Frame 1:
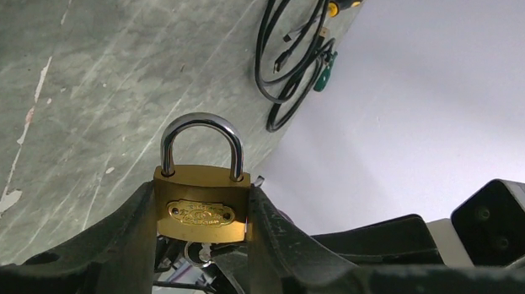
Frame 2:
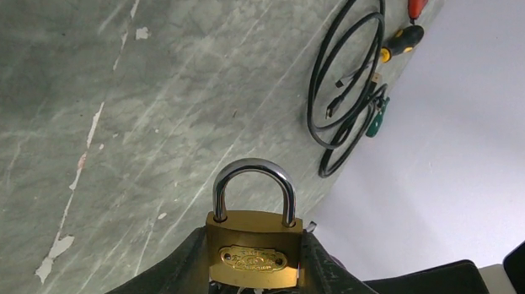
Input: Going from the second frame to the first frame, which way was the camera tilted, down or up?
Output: down
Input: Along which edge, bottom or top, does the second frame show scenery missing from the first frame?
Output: top
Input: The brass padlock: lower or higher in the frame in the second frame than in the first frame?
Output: lower
